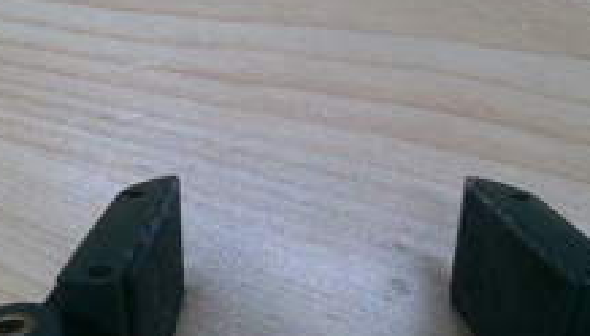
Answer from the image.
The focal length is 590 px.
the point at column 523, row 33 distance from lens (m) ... 0.14
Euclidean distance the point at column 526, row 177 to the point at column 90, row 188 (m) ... 0.09
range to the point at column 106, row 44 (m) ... 0.14
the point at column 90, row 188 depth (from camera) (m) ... 0.12
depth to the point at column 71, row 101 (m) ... 0.13
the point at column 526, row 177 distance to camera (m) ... 0.12
